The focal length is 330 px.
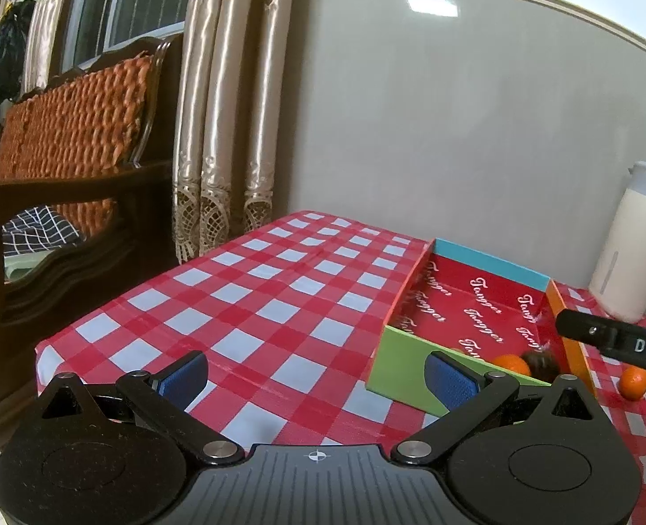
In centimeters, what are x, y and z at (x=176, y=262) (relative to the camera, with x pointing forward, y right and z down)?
(70.1, -33.3, -0.3)

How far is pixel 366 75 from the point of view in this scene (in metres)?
0.556

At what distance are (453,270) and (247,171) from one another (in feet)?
1.430

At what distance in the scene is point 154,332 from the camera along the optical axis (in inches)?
9.45

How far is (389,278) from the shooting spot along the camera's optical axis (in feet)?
1.314

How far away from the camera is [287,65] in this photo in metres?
0.606

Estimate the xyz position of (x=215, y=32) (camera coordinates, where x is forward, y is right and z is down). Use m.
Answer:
(0.490, -0.199, -0.437)

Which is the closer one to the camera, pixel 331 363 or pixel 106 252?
pixel 331 363

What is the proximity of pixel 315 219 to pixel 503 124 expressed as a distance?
0.386m

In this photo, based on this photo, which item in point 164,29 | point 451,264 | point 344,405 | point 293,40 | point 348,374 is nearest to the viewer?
point 344,405

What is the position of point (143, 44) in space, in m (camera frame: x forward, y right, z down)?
(0.622, -0.456, -0.566)

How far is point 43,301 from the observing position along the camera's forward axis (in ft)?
1.451

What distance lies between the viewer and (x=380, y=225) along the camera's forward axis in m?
0.641

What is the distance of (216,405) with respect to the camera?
7.40 inches

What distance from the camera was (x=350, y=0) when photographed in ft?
1.670

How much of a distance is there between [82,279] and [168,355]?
0.463 meters

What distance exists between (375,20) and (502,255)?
513 mm

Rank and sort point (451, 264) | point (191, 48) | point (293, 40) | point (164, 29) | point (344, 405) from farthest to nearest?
point (164, 29)
point (293, 40)
point (191, 48)
point (451, 264)
point (344, 405)

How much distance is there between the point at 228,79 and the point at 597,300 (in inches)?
29.18

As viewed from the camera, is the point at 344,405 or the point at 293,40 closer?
the point at 344,405

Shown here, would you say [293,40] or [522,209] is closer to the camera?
[522,209]

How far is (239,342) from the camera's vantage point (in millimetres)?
250

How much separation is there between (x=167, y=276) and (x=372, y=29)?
1.862 ft
